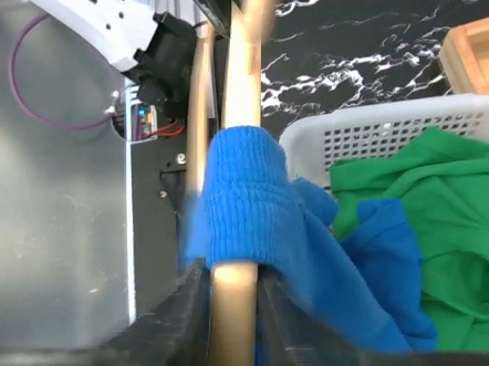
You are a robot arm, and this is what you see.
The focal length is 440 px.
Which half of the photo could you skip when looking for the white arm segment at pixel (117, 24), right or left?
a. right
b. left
a
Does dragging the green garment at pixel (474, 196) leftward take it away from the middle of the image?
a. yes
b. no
b
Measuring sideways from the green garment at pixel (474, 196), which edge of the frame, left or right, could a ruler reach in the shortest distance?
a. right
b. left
a
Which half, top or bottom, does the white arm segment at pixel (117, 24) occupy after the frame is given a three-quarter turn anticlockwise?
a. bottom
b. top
b
